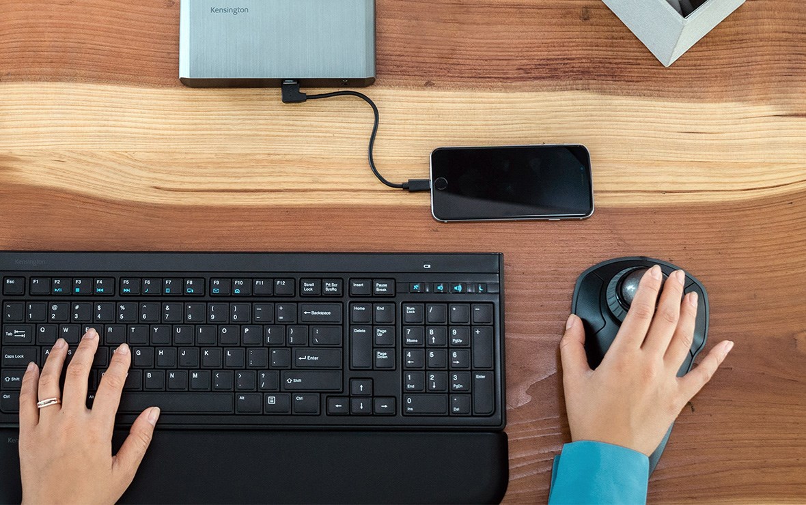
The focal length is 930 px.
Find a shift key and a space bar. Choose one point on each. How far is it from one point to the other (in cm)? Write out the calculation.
Shift key: at (311, 381), depth ≈ 77.2 cm
Space bar: at (177, 402), depth ≈ 76.7 cm
Gap across the image ≈ 11.2 cm
Depth gap = 77.2 - 76.7 = 0.5 cm
Total distance = √(gap across the image² + depth gap²) = √(11.2² + 0.5²) = 11.2 cm
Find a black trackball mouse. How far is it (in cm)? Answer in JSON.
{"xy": [614, 304], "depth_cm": 78.2}
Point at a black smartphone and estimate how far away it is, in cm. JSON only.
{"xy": [511, 183], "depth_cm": 81.1}
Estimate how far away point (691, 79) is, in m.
0.827
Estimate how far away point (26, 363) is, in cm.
77.2
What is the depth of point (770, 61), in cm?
82.7
